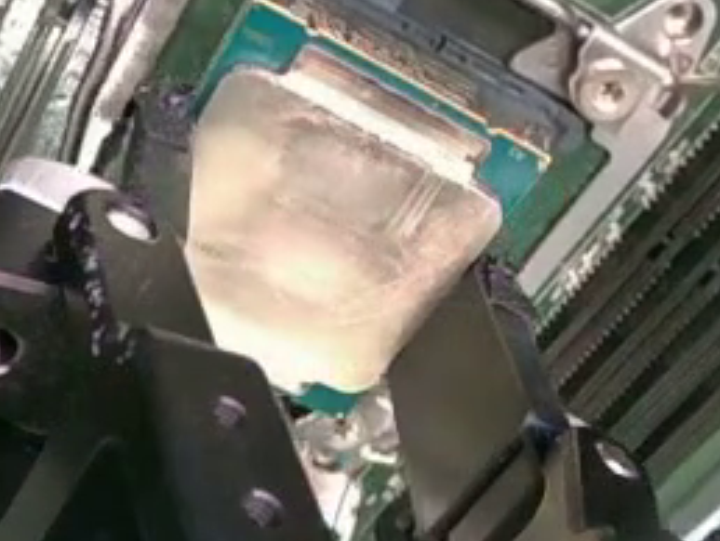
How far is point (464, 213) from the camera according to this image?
0.147 meters

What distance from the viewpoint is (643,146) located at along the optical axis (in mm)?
167

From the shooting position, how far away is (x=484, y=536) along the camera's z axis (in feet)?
0.405

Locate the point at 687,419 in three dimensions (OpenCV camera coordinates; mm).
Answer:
(56, 26, 198)

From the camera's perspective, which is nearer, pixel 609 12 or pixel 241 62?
pixel 241 62

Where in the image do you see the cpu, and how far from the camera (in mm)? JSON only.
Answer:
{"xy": [333, 210], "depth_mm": 145}

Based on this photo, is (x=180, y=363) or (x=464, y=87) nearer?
(x=180, y=363)

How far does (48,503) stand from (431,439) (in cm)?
6.1

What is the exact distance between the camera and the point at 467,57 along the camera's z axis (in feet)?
0.509

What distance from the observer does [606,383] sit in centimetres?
19.3

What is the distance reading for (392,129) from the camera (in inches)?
5.56

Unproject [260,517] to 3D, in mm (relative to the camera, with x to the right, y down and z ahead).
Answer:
(-7, 18, 80)

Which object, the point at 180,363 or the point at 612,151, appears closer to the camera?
the point at 180,363

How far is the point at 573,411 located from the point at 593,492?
3.21 inches

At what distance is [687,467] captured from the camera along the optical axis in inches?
8.04

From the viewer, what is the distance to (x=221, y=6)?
0.151 m
